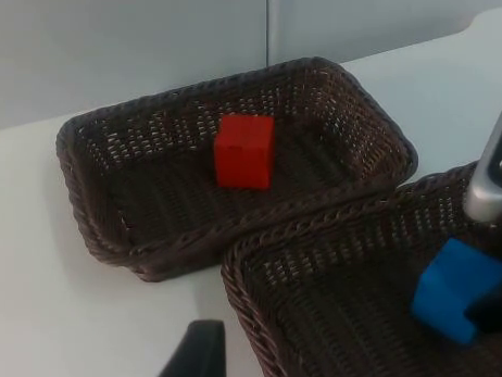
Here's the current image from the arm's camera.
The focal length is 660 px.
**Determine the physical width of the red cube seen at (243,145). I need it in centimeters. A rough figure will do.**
5 cm

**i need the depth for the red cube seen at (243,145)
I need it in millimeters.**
580 mm

